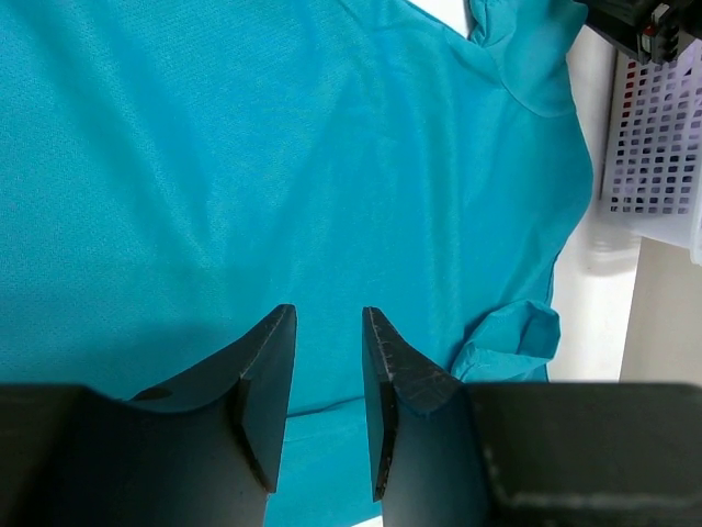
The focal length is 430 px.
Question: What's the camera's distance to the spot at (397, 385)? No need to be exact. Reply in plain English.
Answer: In this image, the depth of the spot at (397, 385) is roughly 0.08 m.

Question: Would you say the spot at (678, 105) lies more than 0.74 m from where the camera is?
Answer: No

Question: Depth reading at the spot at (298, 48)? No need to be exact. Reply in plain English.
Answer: The distance from the camera to the spot at (298, 48) is 0.22 m.

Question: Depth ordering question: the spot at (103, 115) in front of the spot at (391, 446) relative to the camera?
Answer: No

